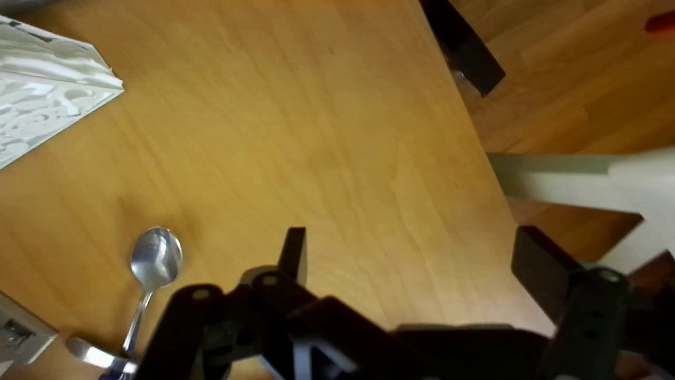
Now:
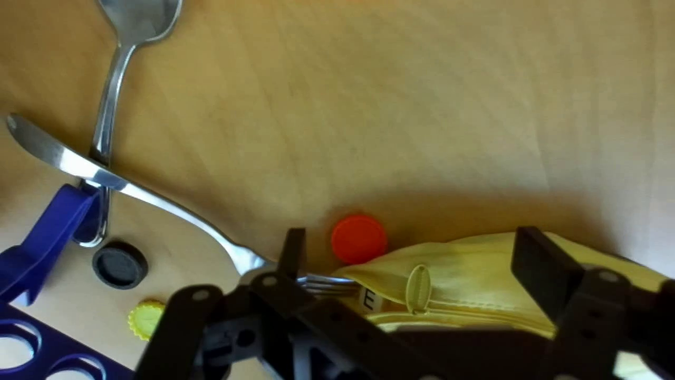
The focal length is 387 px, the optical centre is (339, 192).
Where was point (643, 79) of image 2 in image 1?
[425, 274]
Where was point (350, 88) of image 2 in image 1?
hidden
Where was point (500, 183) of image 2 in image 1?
hidden
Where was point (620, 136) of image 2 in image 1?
[424, 301]
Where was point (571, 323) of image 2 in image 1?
on the gripper
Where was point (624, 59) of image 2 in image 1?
[413, 266]
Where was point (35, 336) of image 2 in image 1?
out of view
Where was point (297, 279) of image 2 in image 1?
on the gripper
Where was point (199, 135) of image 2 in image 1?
hidden
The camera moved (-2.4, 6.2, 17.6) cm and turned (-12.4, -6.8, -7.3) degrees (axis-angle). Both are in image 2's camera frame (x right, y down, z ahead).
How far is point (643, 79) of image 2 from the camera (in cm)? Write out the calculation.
Match in image 1: (425, 274)
Lens distortion: small
With the camera's turn undone = (425, 274) rotated by (12.4, 6.8, 7.3) degrees = (466, 204)
Shift in x = 466 - 643 = -177 px
Pixels from centre = 466 - 339 = 127 px
Depth = (focal length × move right - pixels from centre × move ahead) / shift = (387 × (-2.4) - 127 × 17.6) / (-177) = (-928.8 - 2235.2) / (-177) = -3164 / (-177) = 17.9 cm
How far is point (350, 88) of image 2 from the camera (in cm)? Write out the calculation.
Match in image 1: hidden, so can't triangulate
Estimated depth ≈ 19.1 cm
